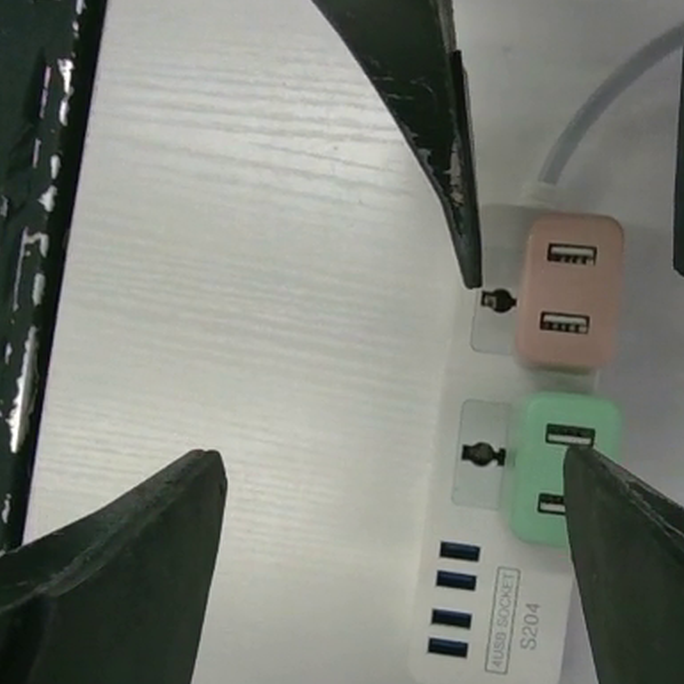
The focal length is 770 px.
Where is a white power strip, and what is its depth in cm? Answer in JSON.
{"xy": [493, 578], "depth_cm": 24.3}
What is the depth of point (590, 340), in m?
0.197
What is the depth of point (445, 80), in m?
0.158
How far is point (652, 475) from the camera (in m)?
0.270
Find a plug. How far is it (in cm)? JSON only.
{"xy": [576, 244], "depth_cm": 19.8}
